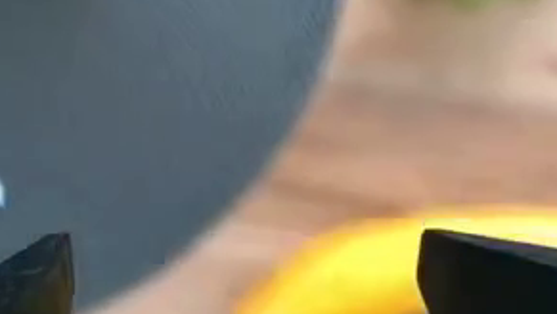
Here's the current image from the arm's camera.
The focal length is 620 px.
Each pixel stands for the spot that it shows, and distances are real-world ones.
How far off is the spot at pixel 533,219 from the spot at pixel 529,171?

2.8 centimetres

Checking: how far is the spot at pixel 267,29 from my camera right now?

25.8 centimetres

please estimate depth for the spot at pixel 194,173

25.9 centimetres

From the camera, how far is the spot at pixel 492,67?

26.8 centimetres

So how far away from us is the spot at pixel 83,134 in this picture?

25.4 centimetres

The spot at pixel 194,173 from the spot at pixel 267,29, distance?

6.7 centimetres

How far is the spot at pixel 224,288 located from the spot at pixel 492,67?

14.3 centimetres

